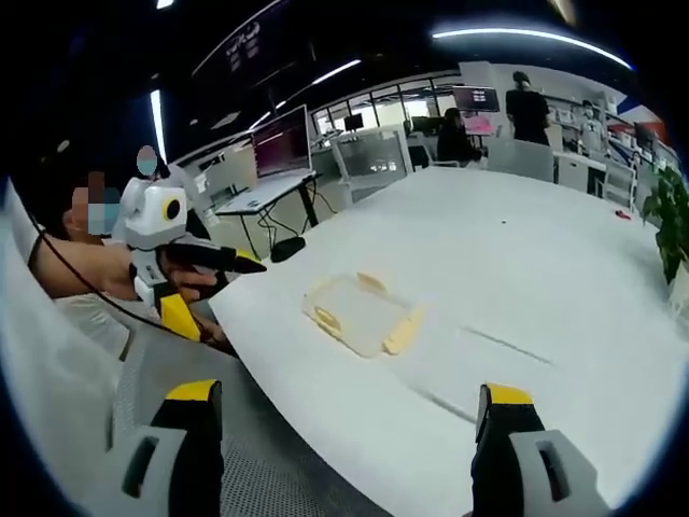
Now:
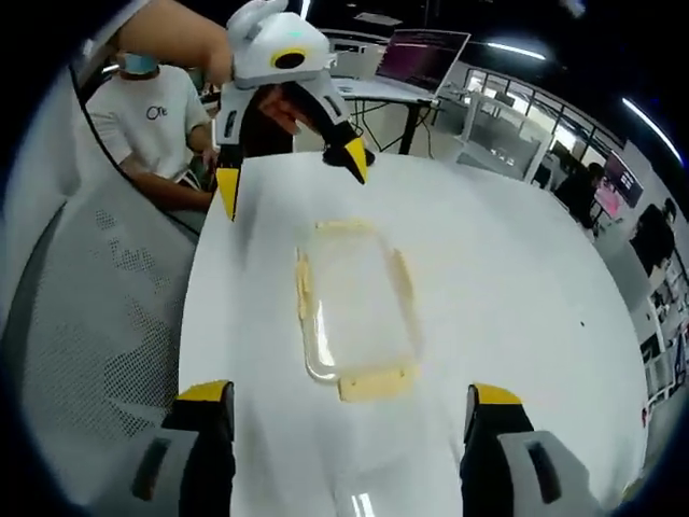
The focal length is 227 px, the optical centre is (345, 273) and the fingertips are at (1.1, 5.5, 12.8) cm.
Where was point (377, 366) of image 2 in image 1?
[395, 325]
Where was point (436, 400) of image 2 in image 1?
[440, 318]
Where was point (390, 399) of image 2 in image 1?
[416, 335]
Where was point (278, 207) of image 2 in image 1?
[264, 306]
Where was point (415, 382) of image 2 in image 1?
[420, 319]
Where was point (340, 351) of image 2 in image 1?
[370, 335]
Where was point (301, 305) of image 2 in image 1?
[332, 331]
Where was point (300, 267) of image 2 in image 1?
[315, 316]
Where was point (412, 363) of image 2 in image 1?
[409, 312]
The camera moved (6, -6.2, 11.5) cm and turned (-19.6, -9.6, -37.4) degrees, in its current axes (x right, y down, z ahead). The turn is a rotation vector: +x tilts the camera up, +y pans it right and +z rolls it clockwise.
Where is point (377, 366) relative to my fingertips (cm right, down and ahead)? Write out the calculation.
In image 1: (395, 325)
Lens distortion: small
Corrected for the turn = (395, 325) rotated by (19.6, 9.6, 37.4) degrees = (413, 284)
Parallax in y = 284 - 366 = -82 px
Pixels from centre = 284 - 273 = 11 px
Depth = (focal length * move down - pixels from centre * move ahead) / parallax = (227 * (-6.2) - 11 * 11.5) / (-82) = (-1407.4 - 126.5) / (-82) = -1533.9 / (-82) = 18.7 cm
Right of the camera ~ 2.8 cm
Down from the camera ~ 8.3 cm
From the fingertips = (right, down, depth) - fingertips = (2.8, 8.3, 18.7) - (1.1, 5.5, 12.8) = (1.7, 2.8, 5.9) cm
If I closed now, would that point be between the fingertips? no
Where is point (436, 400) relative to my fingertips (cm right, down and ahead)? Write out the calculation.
In image 1: (440, 318)
Lens distortion: too large to triangulate
Depth by eye ~ 17.0 cm
Right of the camera ~ 8.2 cm
Down from the camera ~ 11.4 cm
From the fingertips = (right, down, depth) - fingertips = (8.2, 11.4, 17.0) - (1.1, 5.5, 12.8) = (7.1, 5.9, 4.2) cm
If I closed now, would that point be between the fingertips? no
